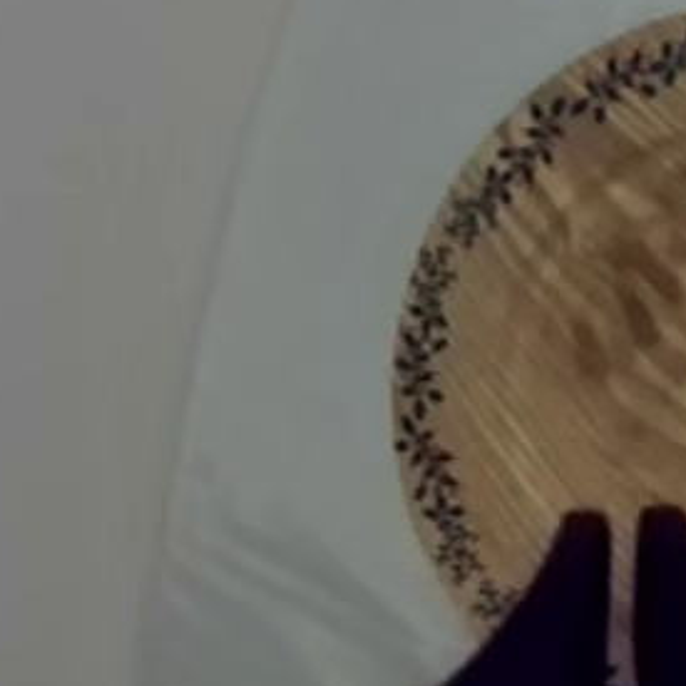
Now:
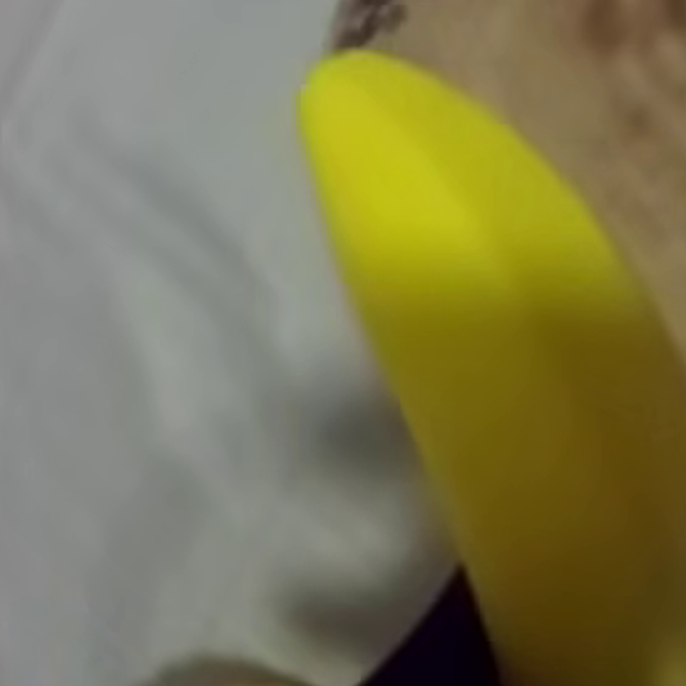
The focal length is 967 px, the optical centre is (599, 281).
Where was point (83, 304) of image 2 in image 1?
[265, 653]
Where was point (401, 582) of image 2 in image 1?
out of view
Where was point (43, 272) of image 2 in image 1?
[228, 634]
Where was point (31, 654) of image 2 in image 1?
out of view
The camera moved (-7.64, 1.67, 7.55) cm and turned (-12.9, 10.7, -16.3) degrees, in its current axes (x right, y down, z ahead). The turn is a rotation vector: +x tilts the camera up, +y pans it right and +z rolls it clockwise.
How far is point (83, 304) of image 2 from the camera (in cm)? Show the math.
Same point in image 1: (265, 653)
Lens distortion: too large to triangulate
Depth: about 36.8 cm
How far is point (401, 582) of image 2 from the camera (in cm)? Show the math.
Same point in image 1: out of view, so can't triangulate
Depth: about 34.1 cm
